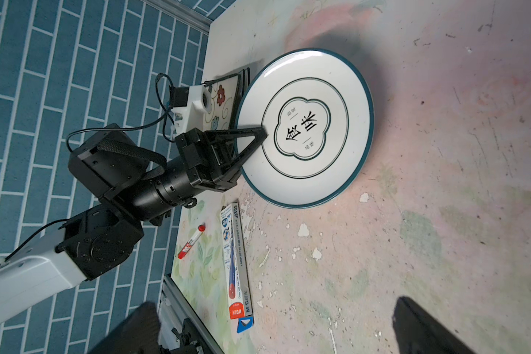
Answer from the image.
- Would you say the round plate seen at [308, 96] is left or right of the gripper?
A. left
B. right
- B.
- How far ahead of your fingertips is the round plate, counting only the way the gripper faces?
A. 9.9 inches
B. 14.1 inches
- A.
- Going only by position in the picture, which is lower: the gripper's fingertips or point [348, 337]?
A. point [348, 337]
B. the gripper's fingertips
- A.
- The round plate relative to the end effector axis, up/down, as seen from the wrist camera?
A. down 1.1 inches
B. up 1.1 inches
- B.
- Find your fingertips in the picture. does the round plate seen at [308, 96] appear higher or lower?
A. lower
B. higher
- B.
